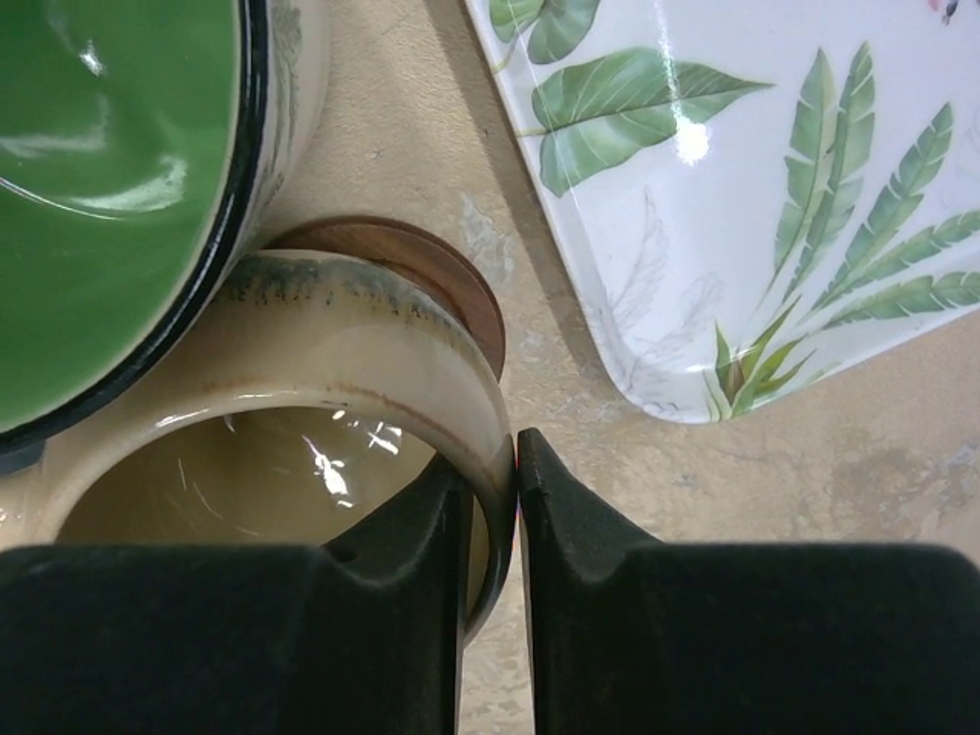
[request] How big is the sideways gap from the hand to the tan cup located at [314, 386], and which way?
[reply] left by 0.029 metres
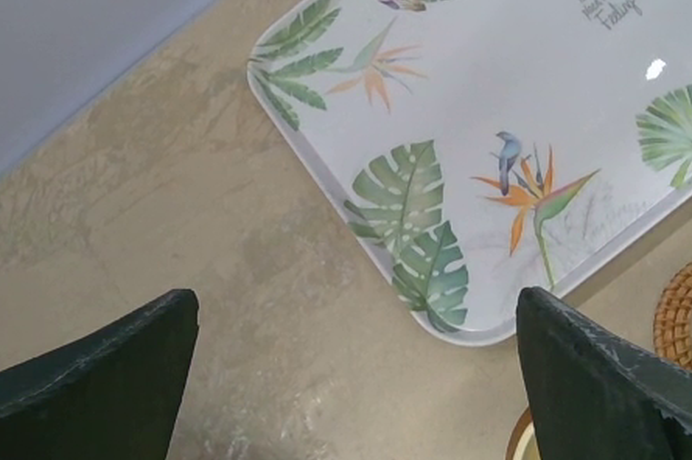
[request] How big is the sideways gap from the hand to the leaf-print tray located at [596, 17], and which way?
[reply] right by 0.154 metres
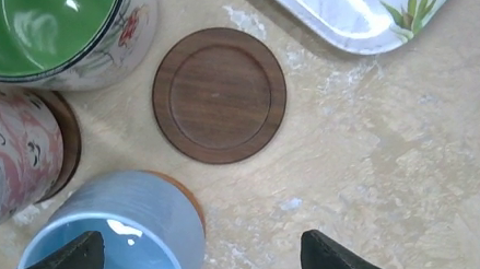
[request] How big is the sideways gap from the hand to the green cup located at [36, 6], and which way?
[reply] left by 0.105 metres
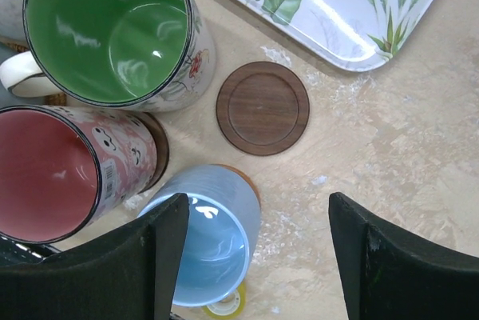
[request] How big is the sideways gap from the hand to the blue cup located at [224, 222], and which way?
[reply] left by 0.035 metres
